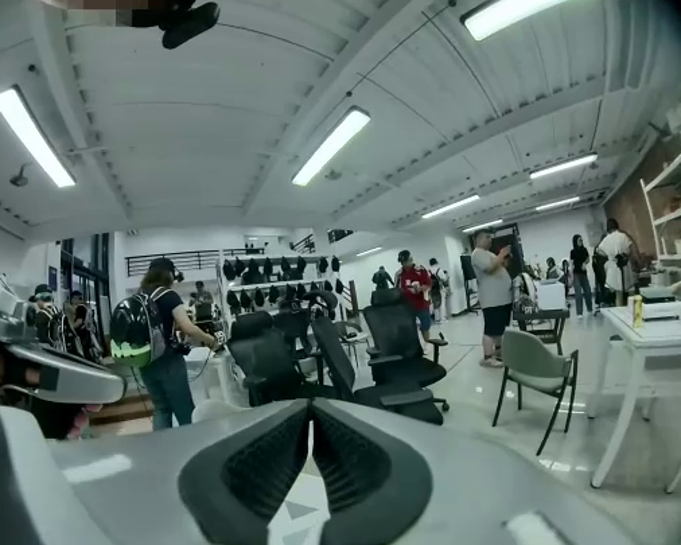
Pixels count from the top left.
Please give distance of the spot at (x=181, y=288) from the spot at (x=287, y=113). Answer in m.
7.79 m

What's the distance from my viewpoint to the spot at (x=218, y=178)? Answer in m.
2.33 m

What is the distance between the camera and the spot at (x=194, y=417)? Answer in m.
0.50 m

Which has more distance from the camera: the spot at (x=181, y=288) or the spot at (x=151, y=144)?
the spot at (x=181, y=288)

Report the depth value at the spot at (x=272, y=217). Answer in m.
3.76 m

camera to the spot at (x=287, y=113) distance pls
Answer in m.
1.69 m

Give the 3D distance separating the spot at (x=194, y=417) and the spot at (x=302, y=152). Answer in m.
2.69 m

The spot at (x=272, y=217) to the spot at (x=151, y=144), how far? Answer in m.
2.47 m

